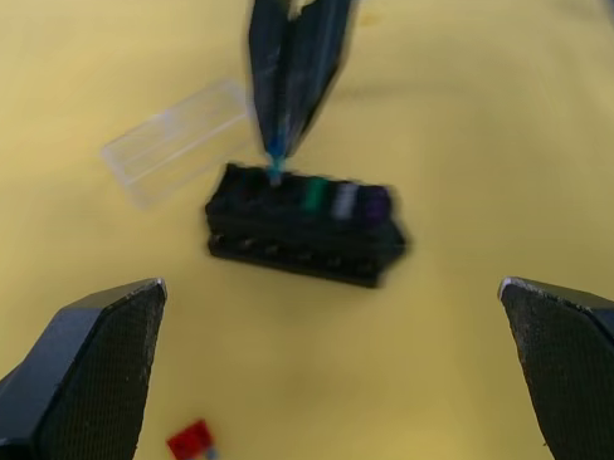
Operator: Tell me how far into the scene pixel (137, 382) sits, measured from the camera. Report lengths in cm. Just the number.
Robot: 8.4
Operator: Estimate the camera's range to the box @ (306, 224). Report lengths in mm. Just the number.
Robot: 226
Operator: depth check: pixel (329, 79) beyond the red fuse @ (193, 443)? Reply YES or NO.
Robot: NO
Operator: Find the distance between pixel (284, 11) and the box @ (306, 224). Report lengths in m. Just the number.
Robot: 0.090
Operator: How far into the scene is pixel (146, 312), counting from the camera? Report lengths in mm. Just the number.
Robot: 90
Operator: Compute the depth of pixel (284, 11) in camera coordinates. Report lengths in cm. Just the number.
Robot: 17.3
